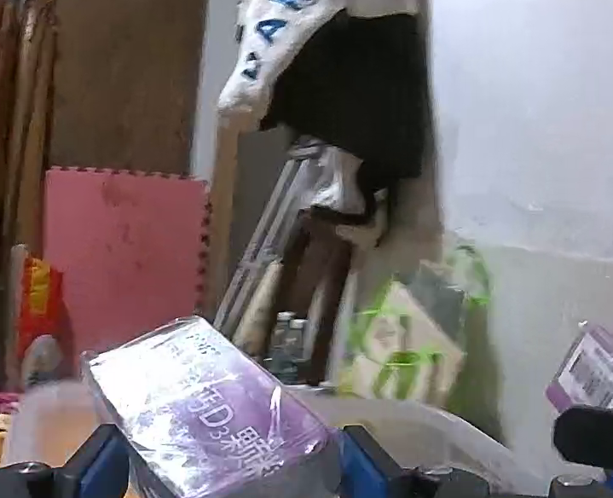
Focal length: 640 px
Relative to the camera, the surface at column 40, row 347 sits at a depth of 236 cm.
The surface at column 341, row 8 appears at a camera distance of 128 cm.
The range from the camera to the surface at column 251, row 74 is 123 cm.
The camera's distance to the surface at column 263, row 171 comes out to 260 cm.
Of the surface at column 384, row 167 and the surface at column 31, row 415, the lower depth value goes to the surface at column 31, row 415.
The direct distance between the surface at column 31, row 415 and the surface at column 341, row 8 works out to 117 cm.
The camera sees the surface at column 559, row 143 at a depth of 104 cm.
